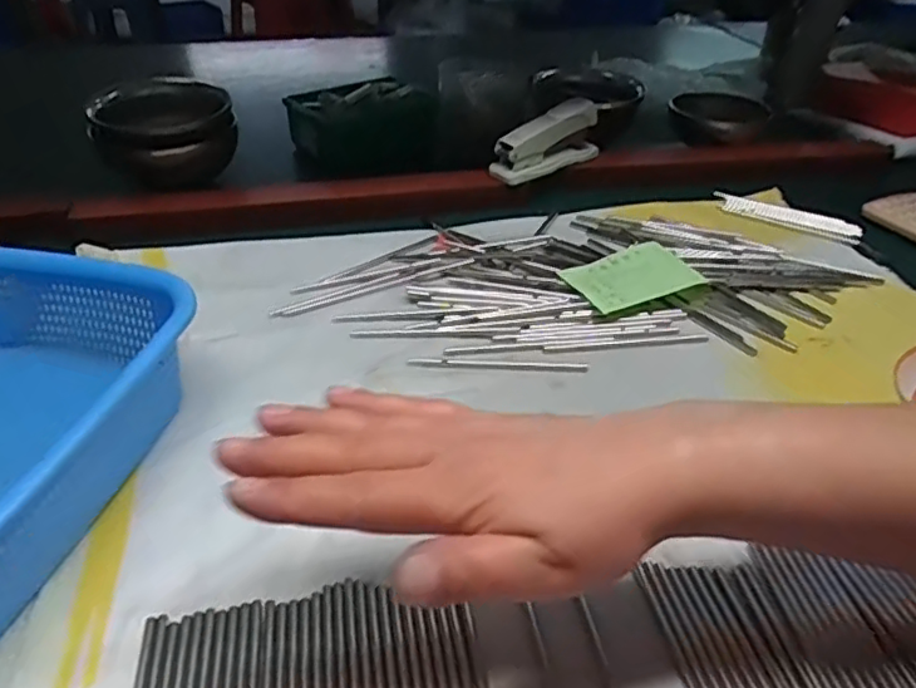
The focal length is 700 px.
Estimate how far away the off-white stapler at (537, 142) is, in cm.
66.8
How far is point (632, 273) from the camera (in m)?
0.530
